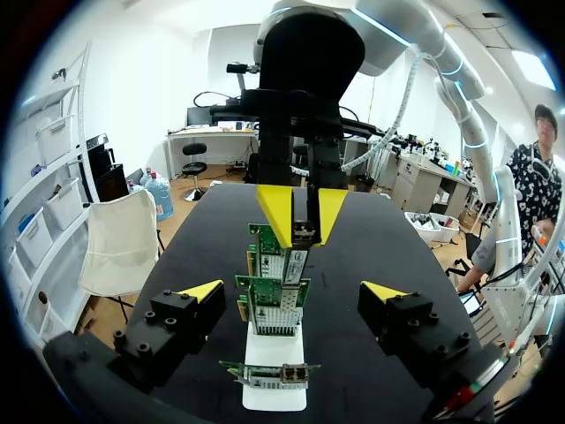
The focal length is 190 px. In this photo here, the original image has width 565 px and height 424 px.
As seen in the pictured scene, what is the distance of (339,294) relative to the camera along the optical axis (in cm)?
30.6

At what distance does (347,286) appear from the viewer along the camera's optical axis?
0.32 meters

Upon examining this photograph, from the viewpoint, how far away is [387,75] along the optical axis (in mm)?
2064

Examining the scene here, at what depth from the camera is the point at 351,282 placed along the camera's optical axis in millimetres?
331

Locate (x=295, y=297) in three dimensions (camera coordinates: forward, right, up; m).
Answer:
(0.154, 0.004, -0.072)

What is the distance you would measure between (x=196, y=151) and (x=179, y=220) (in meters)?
0.86

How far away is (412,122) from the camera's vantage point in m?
2.37

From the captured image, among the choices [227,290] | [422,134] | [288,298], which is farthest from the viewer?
[422,134]

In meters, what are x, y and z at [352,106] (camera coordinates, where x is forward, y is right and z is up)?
(2.450, 0.974, 1.733)

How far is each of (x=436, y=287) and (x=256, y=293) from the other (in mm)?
407

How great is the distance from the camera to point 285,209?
126 millimetres

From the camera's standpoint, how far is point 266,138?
0.435 feet

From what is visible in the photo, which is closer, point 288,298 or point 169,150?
point 288,298

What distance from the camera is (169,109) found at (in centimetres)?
196.7

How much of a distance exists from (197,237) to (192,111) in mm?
3062

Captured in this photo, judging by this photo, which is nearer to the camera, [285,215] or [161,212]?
[285,215]

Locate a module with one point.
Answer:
(302, 222)

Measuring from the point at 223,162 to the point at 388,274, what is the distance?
124.64 inches
